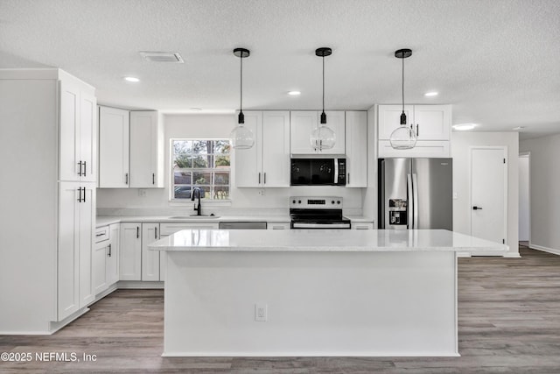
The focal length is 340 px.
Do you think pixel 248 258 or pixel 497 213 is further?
pixel 497 213

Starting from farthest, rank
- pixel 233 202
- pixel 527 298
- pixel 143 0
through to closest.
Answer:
pixel 233 202
pixel 527 298
pixel 143 0

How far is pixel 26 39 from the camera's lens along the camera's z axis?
2422 mm

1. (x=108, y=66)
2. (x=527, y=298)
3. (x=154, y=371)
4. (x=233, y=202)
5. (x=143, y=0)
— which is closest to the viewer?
(x=143, y=0)

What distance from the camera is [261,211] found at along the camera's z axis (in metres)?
5.08

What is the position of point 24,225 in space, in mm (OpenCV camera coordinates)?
(-2198, 331, 2953)

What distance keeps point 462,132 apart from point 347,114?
9.41ft

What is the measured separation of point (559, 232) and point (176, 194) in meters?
6.91

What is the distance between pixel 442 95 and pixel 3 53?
4109 millimetres

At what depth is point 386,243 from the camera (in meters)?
2.42

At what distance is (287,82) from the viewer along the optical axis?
3.43 metres

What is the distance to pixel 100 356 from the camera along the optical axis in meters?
2.57

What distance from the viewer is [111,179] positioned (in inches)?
177

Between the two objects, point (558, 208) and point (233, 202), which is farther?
point (558, 208)

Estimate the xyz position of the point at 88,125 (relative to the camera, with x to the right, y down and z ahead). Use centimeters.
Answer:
(-190, -61, 342)

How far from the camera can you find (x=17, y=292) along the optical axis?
295 cm

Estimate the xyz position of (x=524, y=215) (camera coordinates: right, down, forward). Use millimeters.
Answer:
(5805, 665, 8164)

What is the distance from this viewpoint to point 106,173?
4.44 m

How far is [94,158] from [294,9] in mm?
2617

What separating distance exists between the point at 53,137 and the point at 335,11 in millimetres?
2535

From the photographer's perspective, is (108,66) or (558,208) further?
(558,208)

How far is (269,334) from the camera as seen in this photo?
2557mm

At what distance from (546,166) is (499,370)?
586cm
